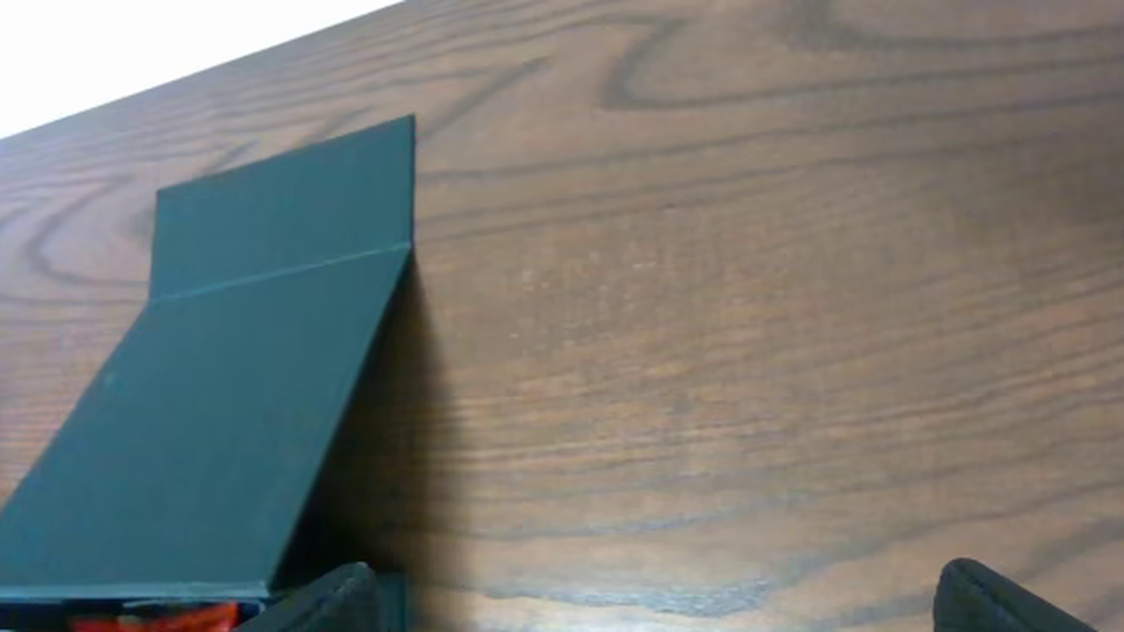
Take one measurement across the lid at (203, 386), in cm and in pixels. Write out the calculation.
Physical size ≈ 25.5 cm
Endpoints: (114, 598), (303, 149)
Size in pixels = √((303 − 114)² + (598 − 149)²) = 487 px
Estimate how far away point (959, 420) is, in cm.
25.2
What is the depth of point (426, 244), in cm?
35.2
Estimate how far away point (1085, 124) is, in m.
0.254
